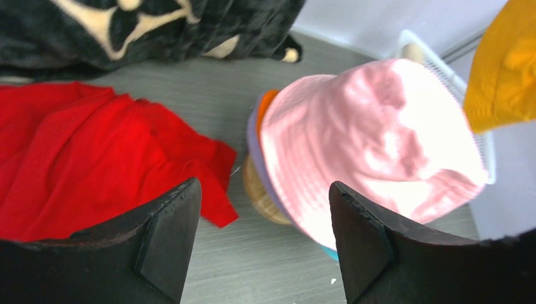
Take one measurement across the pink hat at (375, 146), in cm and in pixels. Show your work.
Real size: about 20.0 cm
Edge pixels: (270, 177), (466, 120)
Apparent size = sqrt((466 - 270)^2 + (177 - 120)^2) = 204 px
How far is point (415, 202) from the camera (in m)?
0.250
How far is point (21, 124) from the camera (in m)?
0.283
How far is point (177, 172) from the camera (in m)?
0.325
